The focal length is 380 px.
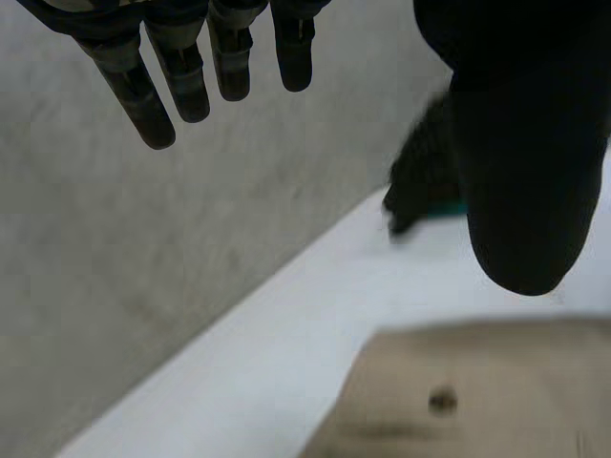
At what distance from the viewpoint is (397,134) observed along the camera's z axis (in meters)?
1.029

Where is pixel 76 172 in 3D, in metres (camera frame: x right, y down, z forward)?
(-0.340, -0.089, 0.551)

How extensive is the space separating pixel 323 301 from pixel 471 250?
0.207m

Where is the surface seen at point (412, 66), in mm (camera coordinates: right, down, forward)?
(312, -488, 1095)

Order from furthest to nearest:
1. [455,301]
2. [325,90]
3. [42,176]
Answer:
[325,90] → [42,176] → [455,301]

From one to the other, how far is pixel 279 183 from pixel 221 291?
0.249 m

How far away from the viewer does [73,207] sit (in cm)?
54.5

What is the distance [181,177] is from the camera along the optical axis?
648 millimetres

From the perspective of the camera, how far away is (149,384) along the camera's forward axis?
0.568 meters

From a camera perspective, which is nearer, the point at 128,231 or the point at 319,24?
the point at 128,231

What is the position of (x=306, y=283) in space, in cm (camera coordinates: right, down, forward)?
(0.1, 8.5, 62.2)

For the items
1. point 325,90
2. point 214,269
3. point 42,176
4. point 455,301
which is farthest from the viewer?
point 325,90

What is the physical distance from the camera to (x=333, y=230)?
2.693 feet

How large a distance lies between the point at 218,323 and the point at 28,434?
289 mm

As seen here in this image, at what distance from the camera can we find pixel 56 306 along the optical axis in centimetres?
52.4

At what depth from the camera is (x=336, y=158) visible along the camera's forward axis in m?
0.881

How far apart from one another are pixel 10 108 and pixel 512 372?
0.662 metres

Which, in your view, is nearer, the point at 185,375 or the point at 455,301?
the point at 455,301

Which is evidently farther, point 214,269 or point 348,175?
point 348,175

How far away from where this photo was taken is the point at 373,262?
56.9cm

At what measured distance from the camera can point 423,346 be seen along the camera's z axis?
1.113 ft

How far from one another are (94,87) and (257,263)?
399 millimetres
